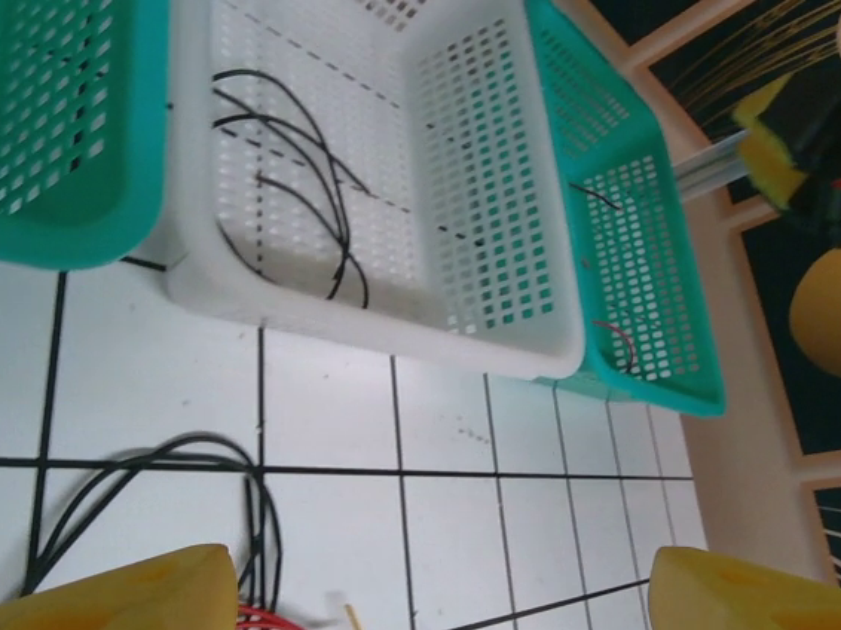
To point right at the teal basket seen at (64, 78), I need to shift 0.14 m to the left and 0.07 m up.
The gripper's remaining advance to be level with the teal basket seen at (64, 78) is 0.18 m.
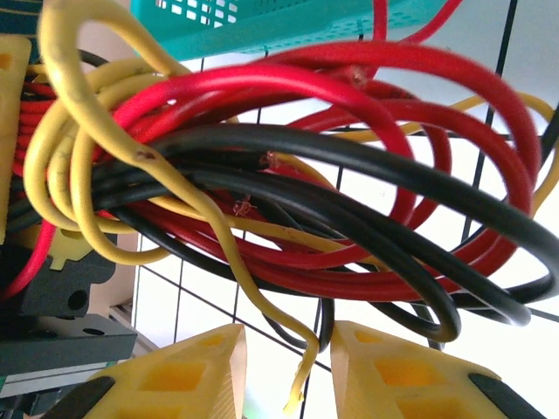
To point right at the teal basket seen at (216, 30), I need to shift 0.04 m to the left and 0.08 m up.
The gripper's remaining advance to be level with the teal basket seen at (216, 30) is 0.18 m.
